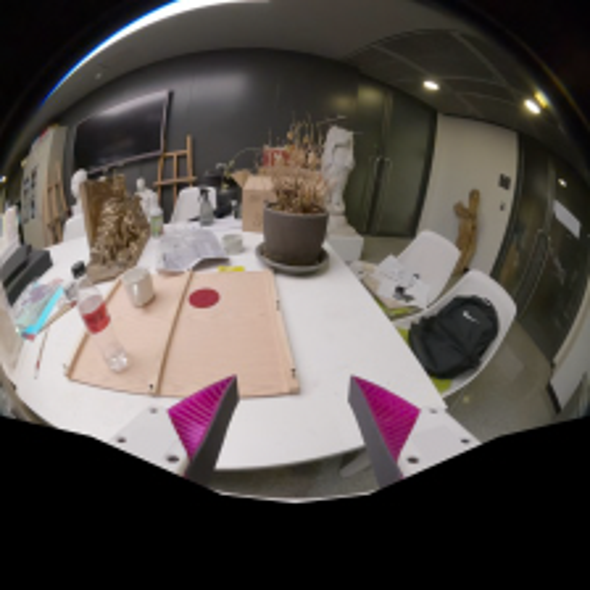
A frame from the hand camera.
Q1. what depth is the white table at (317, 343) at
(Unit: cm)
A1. 52.1 cm

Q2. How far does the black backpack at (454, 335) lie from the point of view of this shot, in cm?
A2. 78.3 cm

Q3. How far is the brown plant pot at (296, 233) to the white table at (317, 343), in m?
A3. 0.354 m

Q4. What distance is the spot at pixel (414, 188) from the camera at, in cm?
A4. 324.9 cm

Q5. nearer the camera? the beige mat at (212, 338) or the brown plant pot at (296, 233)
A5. The beige mat

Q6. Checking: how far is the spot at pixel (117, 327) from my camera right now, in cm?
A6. 46.1 cm

